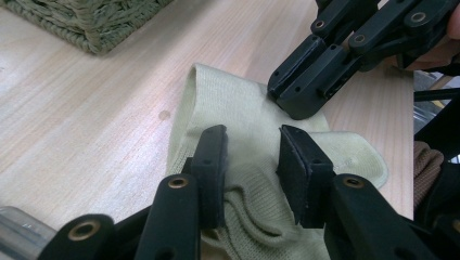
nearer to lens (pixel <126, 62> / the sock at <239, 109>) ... The sock at <239, 109>
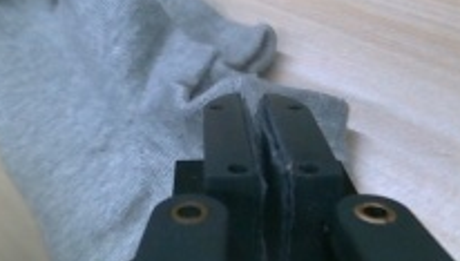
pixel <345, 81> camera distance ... 14.1 centimeters
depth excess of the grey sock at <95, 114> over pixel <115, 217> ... 2.4 centimeters
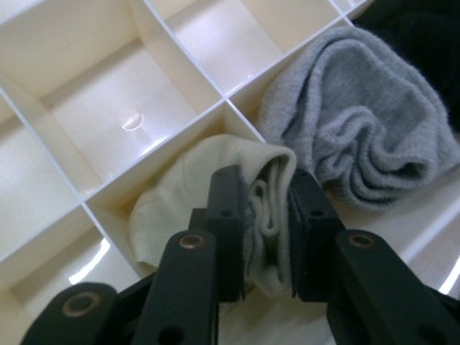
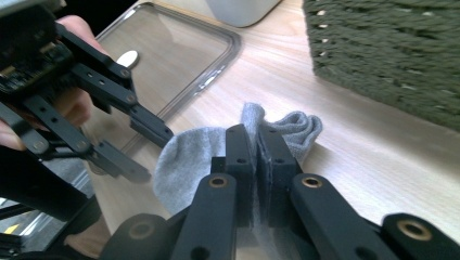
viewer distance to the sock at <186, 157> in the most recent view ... 16.5 centimeters
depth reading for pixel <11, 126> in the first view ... 10.7 centimeters
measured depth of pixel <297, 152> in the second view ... 8.3 centimeters
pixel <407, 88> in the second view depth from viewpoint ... 13.4 centimeters
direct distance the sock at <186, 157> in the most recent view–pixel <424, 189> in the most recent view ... 13.8 centimeters
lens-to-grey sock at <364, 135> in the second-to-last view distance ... 9.9 centimeters
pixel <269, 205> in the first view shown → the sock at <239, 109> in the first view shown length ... 4.6 centimeters
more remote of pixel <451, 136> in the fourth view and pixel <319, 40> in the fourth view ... Pixel <319, 40> in the fourth view
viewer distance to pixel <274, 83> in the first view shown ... 13.0 centimeters
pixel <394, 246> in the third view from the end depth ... 6.4 centimeters
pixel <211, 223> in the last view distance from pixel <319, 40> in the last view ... 14.4 centimeters
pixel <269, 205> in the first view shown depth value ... 8.9 centimeters
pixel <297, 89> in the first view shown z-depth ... 12.0 centimeters
